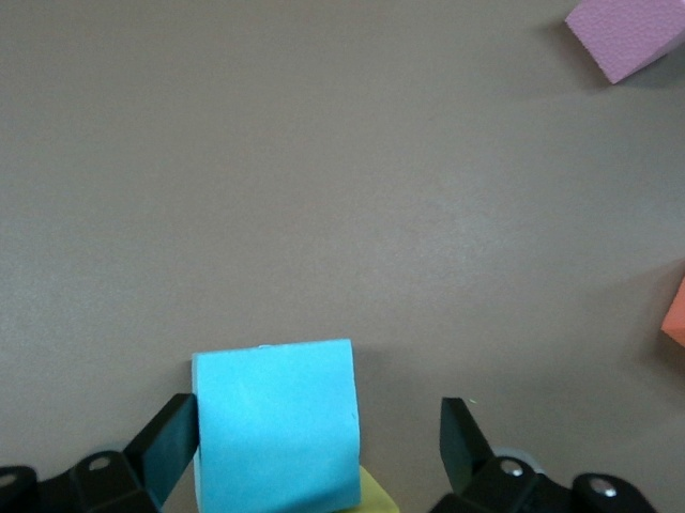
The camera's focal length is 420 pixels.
(1) If the gripper moves right in the camera's view, relative to the pink block located at (626, 34) is it heading toward it or away from it?
Solution: Toward it
(2) If a printed copy of the photo were rotated by 180 degrees once, where would the pink block located at (626, 34) be, left or right?
Solution: Left
(3) If an editor dragged the two together until they overlapped, respecting occlusion by depth, which of the yellow block located at (377, 497) or the pink block located at (626, 34) would get covered?
Solution: The pink block
(4) Would the light blue block located at (279, 416) take up more of the picture if it were relocated to the pink block located at (626, 34)'s position?
Solution: No
